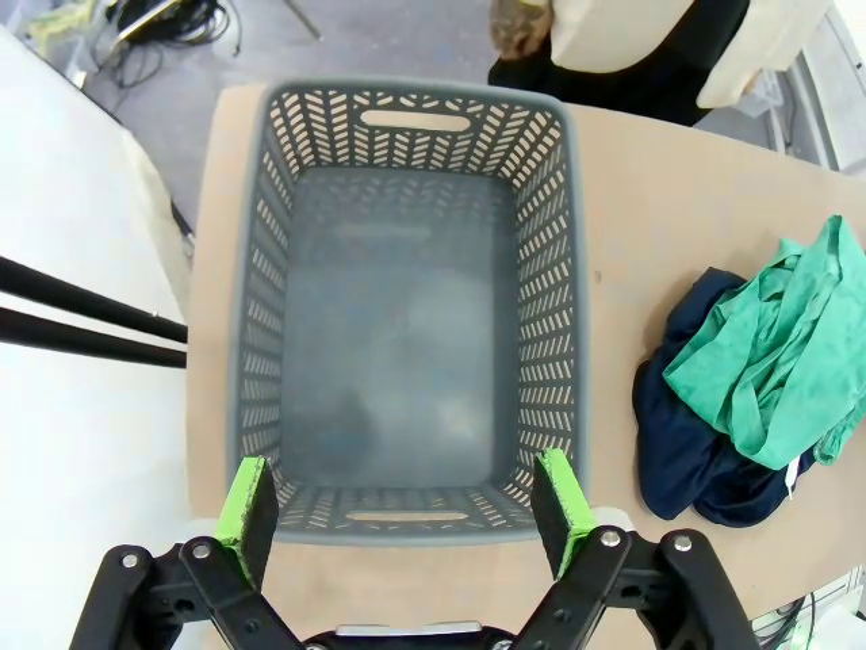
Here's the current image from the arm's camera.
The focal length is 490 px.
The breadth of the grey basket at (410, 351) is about 0.22 m.
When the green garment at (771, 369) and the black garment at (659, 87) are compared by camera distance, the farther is the black garment.
